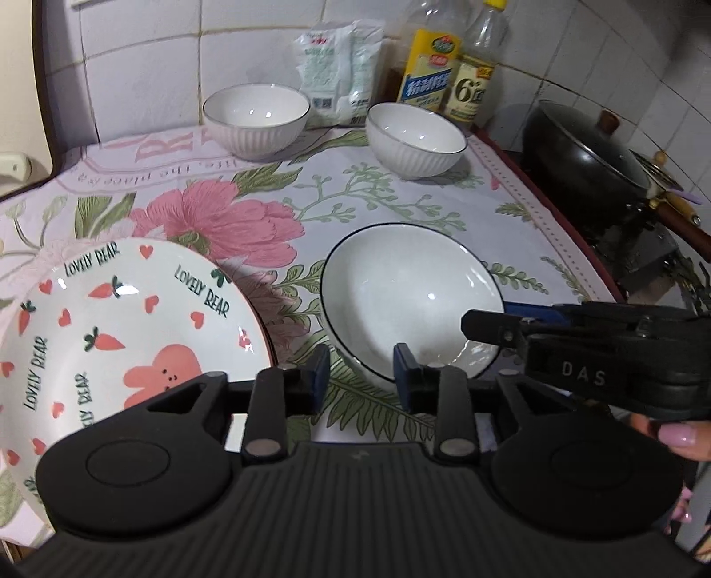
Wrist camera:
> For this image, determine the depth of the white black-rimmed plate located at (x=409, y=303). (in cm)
21.5 centimeters, roughly.
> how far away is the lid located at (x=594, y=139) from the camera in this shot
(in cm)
I'd estimate 38.3 centimeters.
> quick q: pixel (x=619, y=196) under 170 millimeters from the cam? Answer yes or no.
No.
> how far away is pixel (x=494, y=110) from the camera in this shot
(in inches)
Close to 21.0 inches.
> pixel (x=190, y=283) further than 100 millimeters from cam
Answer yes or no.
Yes.
